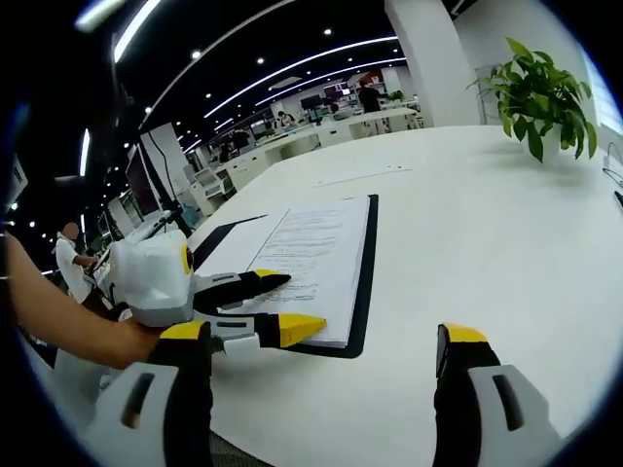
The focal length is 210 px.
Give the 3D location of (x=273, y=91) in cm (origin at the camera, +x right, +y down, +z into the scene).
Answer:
(-138.9, -440.5, 490.2)

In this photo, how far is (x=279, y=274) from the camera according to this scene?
25.4cm

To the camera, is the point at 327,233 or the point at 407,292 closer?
the point at 407,292

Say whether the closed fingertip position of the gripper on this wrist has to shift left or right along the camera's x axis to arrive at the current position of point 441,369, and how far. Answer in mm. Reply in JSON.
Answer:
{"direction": "right", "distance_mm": 52}

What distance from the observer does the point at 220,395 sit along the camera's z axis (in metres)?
0.16

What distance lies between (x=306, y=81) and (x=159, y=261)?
270.29 inches

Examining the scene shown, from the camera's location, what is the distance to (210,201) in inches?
126.75

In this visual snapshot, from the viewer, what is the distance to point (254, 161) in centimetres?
258.2

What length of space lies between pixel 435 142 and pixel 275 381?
2.607ft

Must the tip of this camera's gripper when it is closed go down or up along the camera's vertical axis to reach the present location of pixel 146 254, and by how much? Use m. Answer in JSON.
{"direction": "up", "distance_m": 0.049}

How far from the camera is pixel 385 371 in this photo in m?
0.14

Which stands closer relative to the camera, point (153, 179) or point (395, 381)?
point (395, 381)

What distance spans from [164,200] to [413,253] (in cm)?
79.1

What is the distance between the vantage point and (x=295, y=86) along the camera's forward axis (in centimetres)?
498.6

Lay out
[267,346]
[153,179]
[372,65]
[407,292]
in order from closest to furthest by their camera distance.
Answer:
[267,346], [407,292], [153,179], [372,65]

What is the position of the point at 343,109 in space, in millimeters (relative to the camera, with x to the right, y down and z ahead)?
(513, -2805, 3804)

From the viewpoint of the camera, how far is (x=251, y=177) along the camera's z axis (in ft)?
8.87

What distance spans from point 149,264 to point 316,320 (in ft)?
0.52

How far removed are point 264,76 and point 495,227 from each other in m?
5.79

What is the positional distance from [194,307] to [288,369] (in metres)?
0.11

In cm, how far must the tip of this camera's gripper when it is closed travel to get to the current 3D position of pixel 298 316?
6.1

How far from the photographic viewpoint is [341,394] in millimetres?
137

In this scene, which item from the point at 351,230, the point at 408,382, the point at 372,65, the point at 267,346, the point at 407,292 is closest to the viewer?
the point at 408,382

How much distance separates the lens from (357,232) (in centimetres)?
30.4

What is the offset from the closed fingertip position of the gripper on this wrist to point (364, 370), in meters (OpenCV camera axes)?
(0.035, 0.053, 0.024)

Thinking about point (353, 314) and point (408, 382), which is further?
point (353, 314)

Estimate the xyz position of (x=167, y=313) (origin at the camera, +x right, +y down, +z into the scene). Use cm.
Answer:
(-12.4, 6.1, 12.6)
